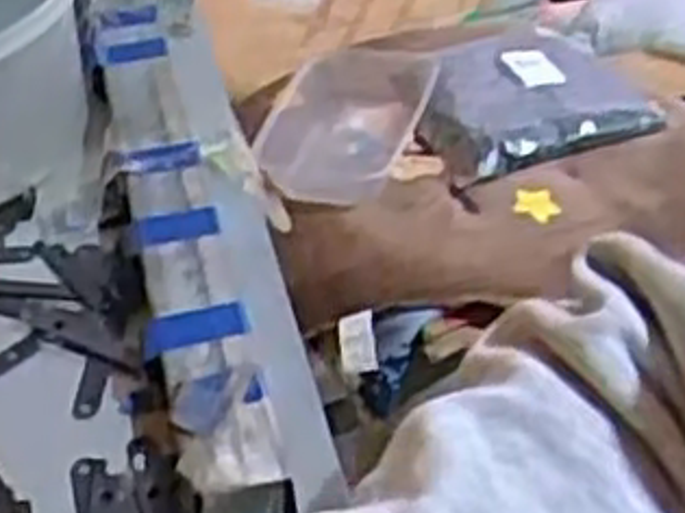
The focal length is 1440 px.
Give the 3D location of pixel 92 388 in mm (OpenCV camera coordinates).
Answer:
(-80, 42, 460)

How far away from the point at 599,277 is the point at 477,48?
2.653ft

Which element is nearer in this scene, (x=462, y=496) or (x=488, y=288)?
(x=462, y=496)

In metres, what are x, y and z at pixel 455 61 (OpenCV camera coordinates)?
(0.086, -0.149, 1.115)

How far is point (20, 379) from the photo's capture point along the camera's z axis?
18.53 inches

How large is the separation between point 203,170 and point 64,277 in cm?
6.5

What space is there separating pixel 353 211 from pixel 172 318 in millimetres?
580

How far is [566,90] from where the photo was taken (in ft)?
3.590

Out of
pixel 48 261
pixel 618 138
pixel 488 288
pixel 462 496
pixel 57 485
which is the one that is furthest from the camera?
pixel 618 138

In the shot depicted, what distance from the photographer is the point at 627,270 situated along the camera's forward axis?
337 mm

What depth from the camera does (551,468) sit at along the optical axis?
0.317 meters

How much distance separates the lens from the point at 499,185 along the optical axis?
1.054 metres

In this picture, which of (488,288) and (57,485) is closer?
(57,485)

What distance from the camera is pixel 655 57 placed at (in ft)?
6.473

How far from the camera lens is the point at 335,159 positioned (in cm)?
108.2

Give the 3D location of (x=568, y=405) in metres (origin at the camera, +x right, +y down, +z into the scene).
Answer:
(0.050, 0.033, 0.323)

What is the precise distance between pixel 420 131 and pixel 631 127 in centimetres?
15.6

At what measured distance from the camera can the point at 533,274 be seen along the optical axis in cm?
97.7

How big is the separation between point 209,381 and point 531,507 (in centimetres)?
14.5

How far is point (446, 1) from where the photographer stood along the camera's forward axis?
2.047 m

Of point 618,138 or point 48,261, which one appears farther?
point 618,138

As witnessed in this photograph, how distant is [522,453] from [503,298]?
0.658m

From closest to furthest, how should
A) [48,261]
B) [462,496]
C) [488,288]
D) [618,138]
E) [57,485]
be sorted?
1. [462,496]
2. [57,485]
3. [48,261]
4. [488,288]
5. [618,138]
